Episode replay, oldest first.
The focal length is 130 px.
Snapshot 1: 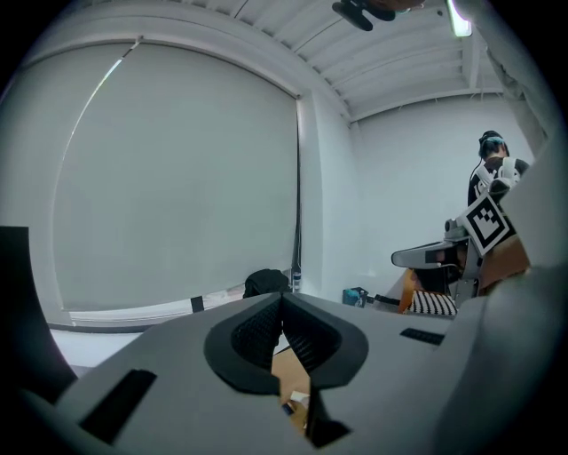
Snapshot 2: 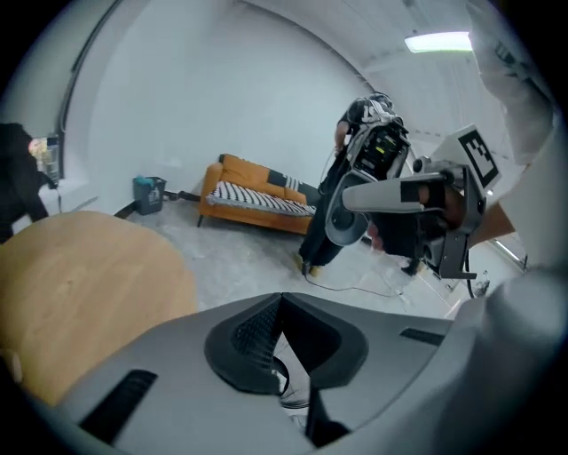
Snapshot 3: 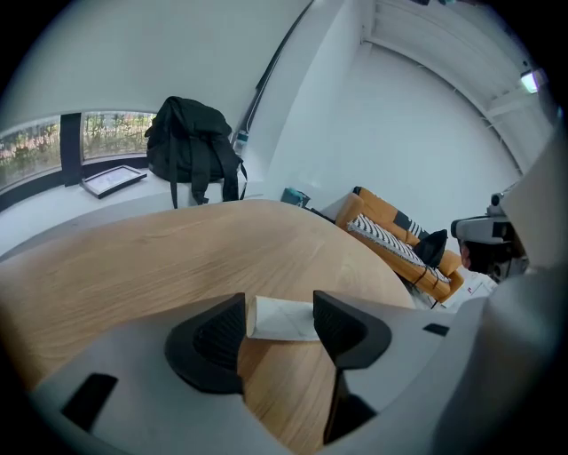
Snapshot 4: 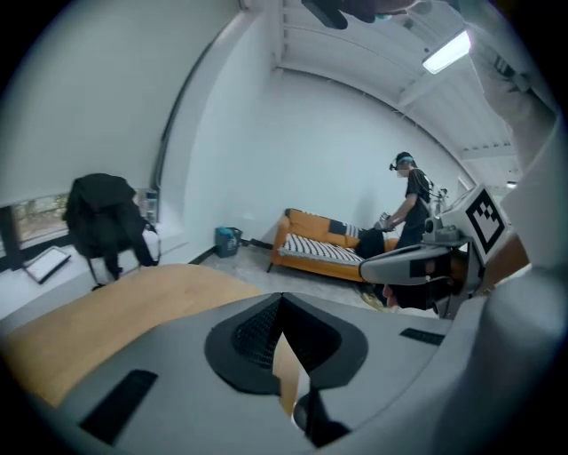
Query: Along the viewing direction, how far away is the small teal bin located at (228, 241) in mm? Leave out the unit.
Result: 1308
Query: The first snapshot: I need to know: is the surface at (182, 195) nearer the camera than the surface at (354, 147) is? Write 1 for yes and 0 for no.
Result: 1
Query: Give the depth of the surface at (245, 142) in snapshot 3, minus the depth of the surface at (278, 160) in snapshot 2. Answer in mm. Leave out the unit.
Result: -906
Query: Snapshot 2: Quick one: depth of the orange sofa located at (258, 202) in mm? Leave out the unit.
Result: 1086
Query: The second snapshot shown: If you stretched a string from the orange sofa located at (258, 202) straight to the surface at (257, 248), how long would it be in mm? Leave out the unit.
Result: 395
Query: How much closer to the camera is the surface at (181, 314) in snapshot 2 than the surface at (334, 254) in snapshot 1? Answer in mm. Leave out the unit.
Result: 1042
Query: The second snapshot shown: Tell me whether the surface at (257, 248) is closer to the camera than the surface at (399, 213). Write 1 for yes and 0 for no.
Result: 0
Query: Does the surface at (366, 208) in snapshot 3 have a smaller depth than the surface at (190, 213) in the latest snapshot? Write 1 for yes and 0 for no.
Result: 0
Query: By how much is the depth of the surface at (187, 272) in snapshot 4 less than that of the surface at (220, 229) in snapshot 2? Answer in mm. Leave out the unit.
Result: 782
